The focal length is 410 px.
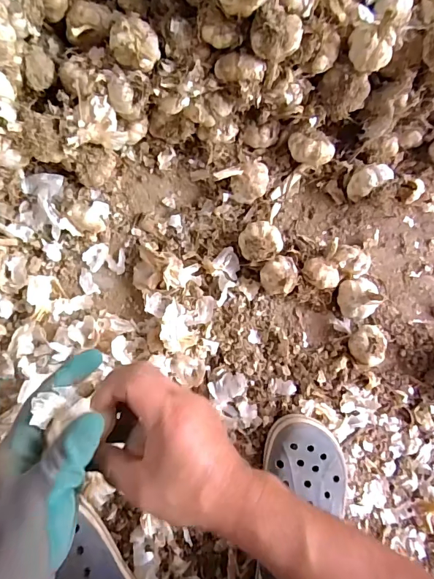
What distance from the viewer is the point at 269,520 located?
0.933 ft

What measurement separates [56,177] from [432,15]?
1.684 ft

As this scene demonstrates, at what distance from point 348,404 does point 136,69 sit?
50.8cm

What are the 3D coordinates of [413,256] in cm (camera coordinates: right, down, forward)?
(29.6, -5.0, 62.0)

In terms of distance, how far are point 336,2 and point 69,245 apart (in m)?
0.446

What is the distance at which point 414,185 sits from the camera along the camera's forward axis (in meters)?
0.599

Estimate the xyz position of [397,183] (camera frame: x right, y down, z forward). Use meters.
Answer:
(0.250, -0.146, 0.569)

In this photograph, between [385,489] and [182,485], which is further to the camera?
[385,489]

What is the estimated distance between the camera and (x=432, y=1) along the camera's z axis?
0.501 meters

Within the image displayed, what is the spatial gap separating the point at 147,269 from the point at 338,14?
39.1cm

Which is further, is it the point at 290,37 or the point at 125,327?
the point at 125,327

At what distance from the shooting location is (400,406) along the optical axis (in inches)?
23.05

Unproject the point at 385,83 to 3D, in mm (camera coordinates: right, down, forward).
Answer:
(228, -278, 557)

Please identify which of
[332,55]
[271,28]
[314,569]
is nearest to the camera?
[314,569]

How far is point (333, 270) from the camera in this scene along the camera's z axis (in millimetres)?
548

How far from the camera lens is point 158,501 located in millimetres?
277

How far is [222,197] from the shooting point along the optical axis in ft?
1.876

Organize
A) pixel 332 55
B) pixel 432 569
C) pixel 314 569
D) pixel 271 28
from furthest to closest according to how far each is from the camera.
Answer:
pixel 432 569, pixel 332 55, pixel 271 28, pixel 314 569

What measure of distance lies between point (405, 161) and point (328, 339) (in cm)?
29.0

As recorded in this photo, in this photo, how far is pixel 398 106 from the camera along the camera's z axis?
1.839ft

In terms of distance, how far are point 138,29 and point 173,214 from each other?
0.725ft

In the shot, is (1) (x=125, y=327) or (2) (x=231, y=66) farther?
(1) (x=125, y=327)

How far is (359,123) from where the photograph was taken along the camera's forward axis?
1.903 ft
